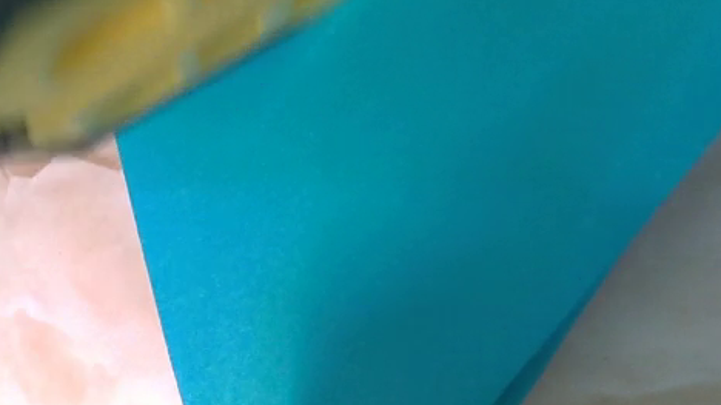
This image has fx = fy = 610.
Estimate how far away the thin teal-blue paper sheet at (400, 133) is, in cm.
7.5
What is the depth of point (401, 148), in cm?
7.4
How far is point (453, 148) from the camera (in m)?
0.071
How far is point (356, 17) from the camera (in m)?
0.074
